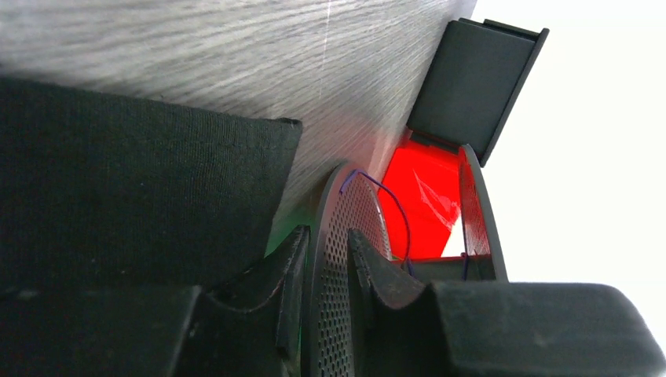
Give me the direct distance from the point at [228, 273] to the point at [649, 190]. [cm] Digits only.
60.2
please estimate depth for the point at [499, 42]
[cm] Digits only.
28.0
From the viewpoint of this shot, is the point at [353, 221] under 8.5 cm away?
no
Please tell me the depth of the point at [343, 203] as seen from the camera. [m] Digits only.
0.171
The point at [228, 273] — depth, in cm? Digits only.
9.9
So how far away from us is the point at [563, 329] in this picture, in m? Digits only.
0.031
